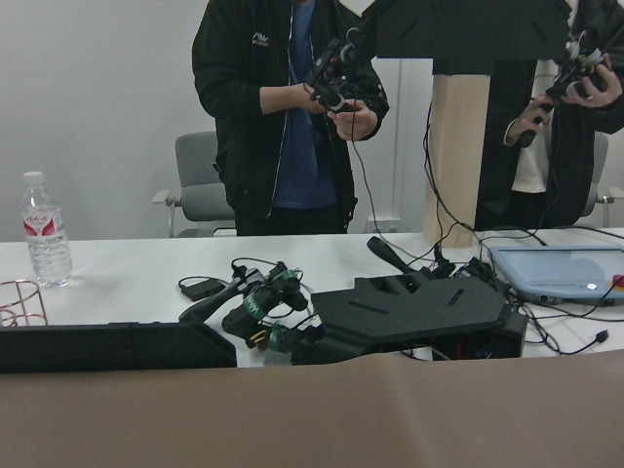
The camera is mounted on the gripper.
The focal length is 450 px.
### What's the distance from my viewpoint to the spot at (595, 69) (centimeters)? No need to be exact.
104 centimeters

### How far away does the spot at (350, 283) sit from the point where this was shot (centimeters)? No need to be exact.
96 centimeters

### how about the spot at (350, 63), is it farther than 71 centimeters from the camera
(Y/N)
Y

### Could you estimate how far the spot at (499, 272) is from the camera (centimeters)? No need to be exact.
100 centimeters

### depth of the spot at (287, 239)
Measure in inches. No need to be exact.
48 inches

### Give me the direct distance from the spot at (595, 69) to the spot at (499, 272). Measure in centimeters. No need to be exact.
53 centimeters

